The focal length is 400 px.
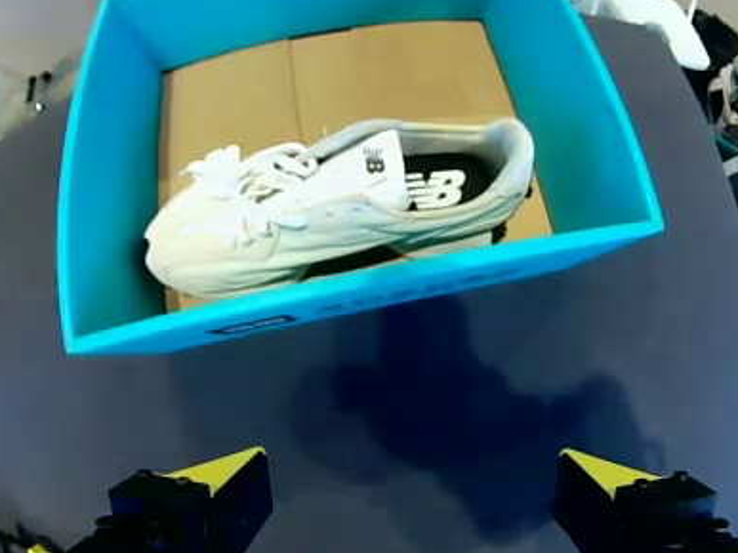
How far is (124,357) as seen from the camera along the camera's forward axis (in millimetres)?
320

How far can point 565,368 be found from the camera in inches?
12.72

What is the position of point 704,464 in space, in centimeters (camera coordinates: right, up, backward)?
(38.5, -21.2, -30.4)

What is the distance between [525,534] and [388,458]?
0.513 feet

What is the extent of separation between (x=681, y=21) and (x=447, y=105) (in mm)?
1289

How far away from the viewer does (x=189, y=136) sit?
0.348m

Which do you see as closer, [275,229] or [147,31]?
[275,229]

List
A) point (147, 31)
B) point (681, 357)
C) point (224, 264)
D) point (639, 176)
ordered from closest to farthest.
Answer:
point (639, 176), point (224, 264), point (147, 31), point (681, 357)

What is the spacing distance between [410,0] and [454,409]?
1.298 ft

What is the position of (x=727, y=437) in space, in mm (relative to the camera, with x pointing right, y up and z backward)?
(429, -187, -309)

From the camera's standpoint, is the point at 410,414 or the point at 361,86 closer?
the point at 410,414

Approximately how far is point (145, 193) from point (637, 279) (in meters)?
0.475

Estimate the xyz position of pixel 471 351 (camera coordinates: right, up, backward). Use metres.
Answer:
(0.086, -0.063, -0.325)

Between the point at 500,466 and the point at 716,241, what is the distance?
37.3cm

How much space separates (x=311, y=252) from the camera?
0.832ft

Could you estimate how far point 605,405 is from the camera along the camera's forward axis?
318 mm

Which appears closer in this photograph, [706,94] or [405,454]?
[405,454]

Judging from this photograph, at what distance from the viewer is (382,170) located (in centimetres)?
22.7

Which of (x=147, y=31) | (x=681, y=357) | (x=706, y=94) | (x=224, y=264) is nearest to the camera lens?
(x=224, y=264)

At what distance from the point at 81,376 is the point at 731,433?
28.90 inches

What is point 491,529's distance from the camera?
0.980 ft

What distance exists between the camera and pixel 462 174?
0.295 metres

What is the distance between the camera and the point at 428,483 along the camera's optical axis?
306 millimetres
